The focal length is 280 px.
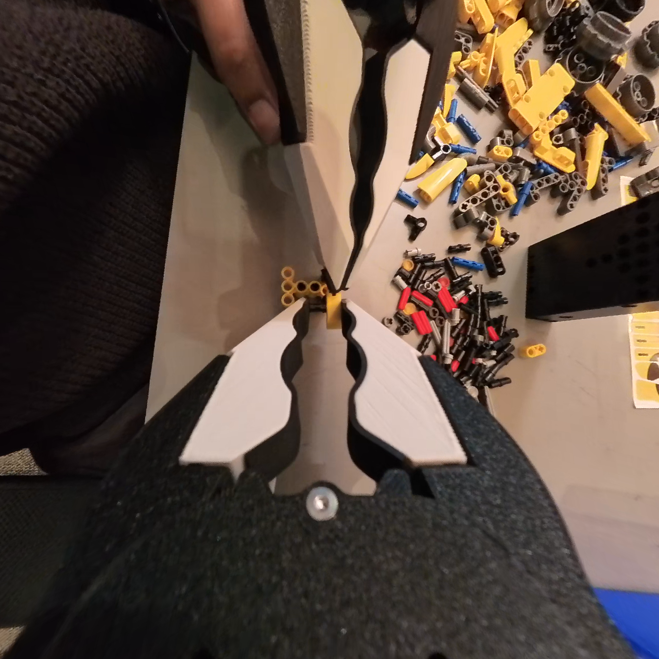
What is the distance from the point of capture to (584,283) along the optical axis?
0.552ft

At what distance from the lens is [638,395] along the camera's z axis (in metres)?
0.219

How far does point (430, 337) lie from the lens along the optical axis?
7.41 inches

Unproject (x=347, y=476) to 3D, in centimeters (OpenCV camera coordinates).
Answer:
(1.1, 9.3, 17.6)

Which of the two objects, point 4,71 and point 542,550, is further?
point 4,71

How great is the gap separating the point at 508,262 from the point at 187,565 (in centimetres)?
24.4

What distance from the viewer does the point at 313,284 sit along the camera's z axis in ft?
0.552

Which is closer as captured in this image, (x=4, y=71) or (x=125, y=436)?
(x=4, y=71)

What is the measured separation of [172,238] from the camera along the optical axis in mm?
169

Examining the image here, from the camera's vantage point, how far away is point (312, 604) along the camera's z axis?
41mm

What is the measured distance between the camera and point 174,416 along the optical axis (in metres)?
0.073

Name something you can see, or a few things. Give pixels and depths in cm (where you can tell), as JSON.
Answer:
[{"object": "black box", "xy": [599, 274], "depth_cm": 16.0}, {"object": "black sleeve", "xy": [71, 214], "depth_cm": 14.2}, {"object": "printed sheet", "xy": [645, 363], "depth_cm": 22.2}, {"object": "black pin", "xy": [315, 307]}, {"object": "yellow holed beam", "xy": [299, 287], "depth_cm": 17.2}]

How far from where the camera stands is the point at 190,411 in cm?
7.5

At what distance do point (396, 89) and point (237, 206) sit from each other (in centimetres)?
11.0

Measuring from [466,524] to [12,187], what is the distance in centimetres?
17.2

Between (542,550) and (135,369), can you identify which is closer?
(542,550)

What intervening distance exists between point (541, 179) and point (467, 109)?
3.05 inches

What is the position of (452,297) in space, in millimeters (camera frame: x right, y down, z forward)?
(87, -23, 194)
